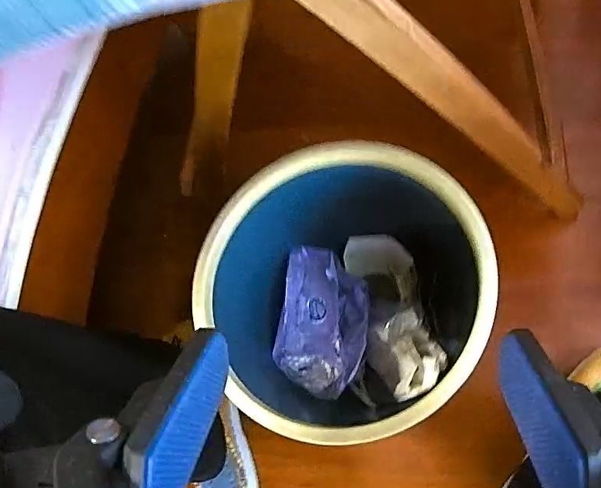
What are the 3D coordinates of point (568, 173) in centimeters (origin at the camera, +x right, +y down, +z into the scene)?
(36.9, -9.4, 57.2)

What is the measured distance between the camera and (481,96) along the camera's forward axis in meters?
0.342

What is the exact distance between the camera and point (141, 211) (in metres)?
0.754

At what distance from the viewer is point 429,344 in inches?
19.60

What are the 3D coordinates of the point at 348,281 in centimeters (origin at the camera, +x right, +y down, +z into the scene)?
(4.8, 3.9, 48.4)

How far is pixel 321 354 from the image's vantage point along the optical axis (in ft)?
1.518

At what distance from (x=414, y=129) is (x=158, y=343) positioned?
17.90 inches

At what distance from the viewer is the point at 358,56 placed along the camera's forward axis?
0.726 m

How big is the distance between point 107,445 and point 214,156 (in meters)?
0.474

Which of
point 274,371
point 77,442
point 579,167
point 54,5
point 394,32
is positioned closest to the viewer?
point 77,442

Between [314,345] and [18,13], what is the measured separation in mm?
406

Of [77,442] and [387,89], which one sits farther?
[387,89]

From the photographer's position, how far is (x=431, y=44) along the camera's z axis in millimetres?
299

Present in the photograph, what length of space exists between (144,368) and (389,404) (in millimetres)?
275

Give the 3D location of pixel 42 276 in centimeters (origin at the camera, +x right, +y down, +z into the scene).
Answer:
(-28.6, 3.9, 46.6)

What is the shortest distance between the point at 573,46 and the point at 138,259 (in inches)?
30.94

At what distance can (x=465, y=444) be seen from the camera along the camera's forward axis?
1.651 ft

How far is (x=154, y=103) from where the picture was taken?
0.826 metres

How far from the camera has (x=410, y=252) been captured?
1.693 feet

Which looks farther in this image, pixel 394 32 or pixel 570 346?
pixel 570 346

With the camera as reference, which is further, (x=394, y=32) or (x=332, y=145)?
(x=332, y=145)

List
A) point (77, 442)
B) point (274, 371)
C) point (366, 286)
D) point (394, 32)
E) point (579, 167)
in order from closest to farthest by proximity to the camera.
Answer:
point (77, 442), point (394, 32), point (274, 371), point (366, 286), point (579, 167)

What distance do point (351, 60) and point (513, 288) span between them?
441mm
